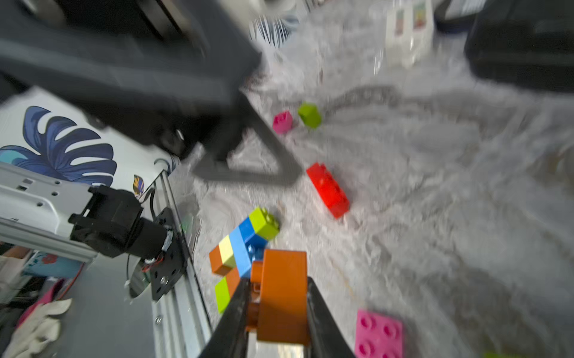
**Question:** Is the pink square four-stud brick at (379, 330) positioned on the right or on the left of the green brick at (266, 225), as seen in the image?
**Answer:** Right.

**Question:** To reach the orange brick at (282, 325), does the pink square four-stud brick at (379, 330) need to go left or right, judging by the image?
**Answer:** Left.

**Question:** I'm curious, is the green brick at (266, 225) wider than 1 cm? Reply YES or NO.
**Answer:** YES.

**Question:** The green brick at (266, 225) is the goal: which vertical direction on screen gets the pink square four-stud brick at (379, 330) there?
**Answer:** Up.

**Question:** When the orange brick at (282, 325) is the comparison point, does the pink square four-stud brick at (379, 330) sit farther from the camera or closer to it?
**Answer:** Farther.

